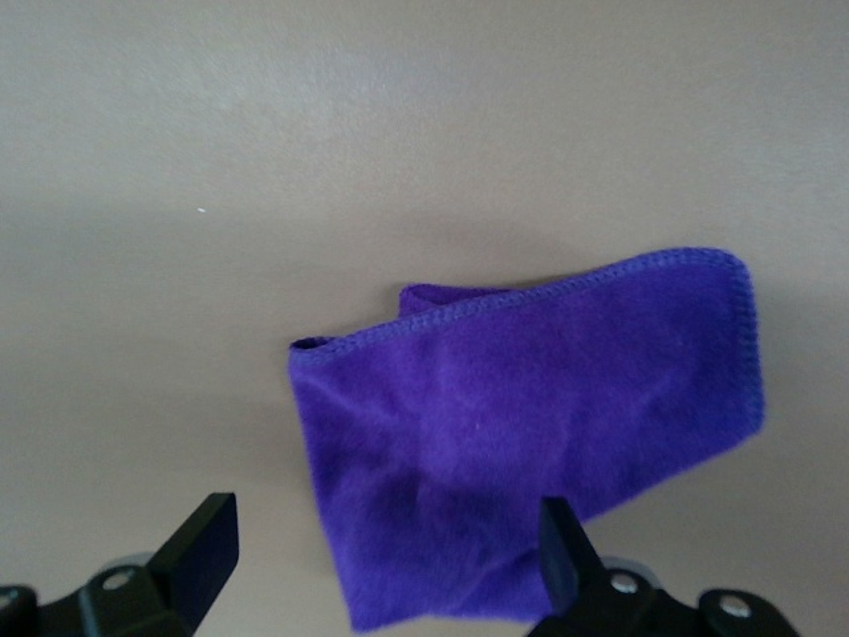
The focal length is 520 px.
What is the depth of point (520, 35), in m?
0.17
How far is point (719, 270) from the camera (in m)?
0.18
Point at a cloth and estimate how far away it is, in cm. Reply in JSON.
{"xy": [531, 425], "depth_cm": 18.5}
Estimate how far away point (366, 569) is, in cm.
19.3
